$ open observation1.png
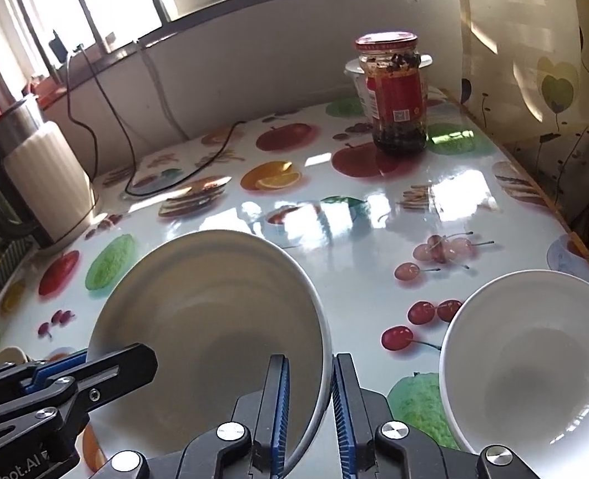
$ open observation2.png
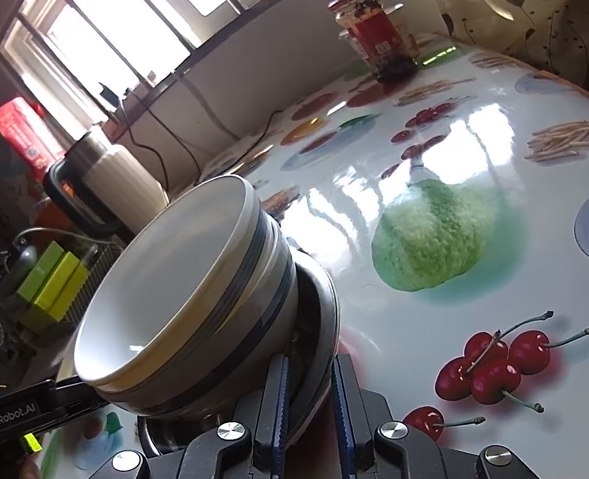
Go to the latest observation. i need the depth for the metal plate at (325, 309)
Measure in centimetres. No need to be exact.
It's roughly 13 centimetres from the lens.
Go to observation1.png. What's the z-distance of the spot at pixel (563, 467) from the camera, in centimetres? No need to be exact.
Around 9 centimetres.
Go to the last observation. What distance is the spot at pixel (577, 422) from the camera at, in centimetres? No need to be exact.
The spot at pixel (577, 422) sits about 7 centimetres away.
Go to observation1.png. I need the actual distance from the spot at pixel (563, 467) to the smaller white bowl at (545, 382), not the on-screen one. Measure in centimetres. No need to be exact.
Best guess: 5 centimetres.
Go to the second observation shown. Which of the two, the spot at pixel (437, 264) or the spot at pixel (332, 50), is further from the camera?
Farther: the spot at pixel (332, 50)
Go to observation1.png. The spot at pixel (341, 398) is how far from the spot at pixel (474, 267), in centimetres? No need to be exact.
Best guess: 19 centimetres.
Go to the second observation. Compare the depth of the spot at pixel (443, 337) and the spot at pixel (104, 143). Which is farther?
I think the spot at pixel (104, 143).
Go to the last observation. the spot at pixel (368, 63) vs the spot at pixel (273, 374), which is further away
My answer is the spot at pixel (368, 63).
